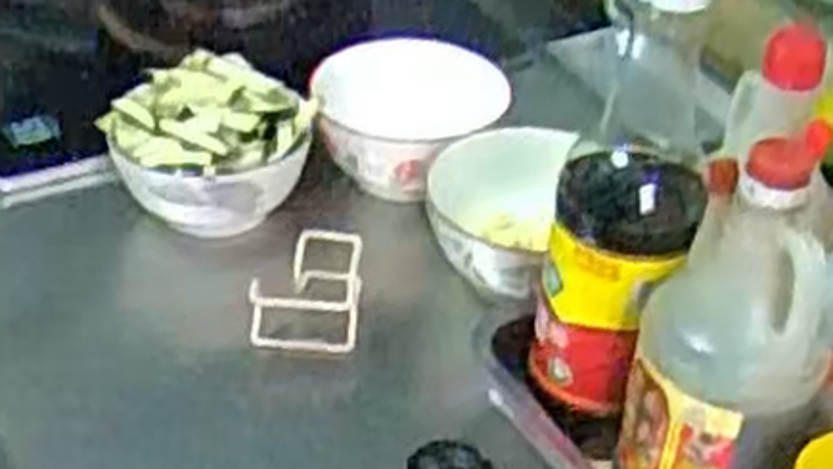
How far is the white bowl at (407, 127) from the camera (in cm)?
99.2
